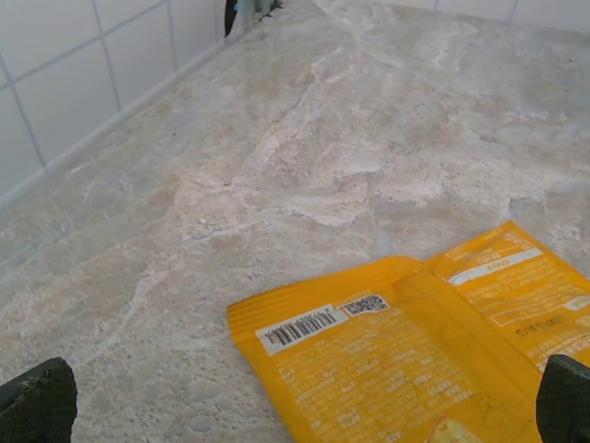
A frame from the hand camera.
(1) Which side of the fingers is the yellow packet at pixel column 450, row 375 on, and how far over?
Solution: Just about 4.4 centimeters to the right.
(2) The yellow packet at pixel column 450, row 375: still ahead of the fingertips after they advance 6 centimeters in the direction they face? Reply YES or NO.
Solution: NO
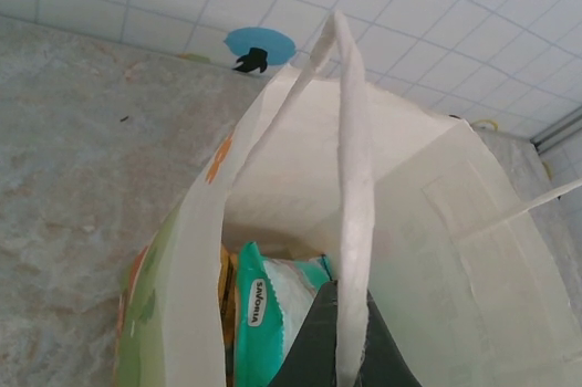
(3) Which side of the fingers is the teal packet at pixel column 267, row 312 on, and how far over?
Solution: Just about 3.7 centimeters to the left.
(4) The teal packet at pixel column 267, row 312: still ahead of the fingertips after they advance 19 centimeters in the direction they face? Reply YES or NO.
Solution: NO
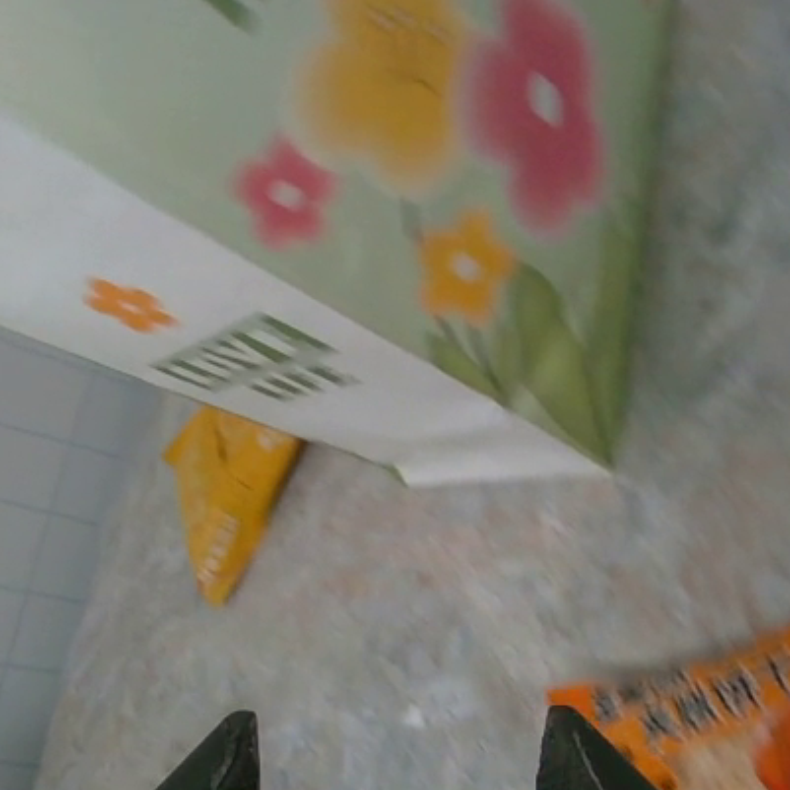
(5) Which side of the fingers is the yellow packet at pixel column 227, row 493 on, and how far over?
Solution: Just about 9.4 centimeters to the left.
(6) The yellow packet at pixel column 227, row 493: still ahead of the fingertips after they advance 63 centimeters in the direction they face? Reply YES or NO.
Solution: NO
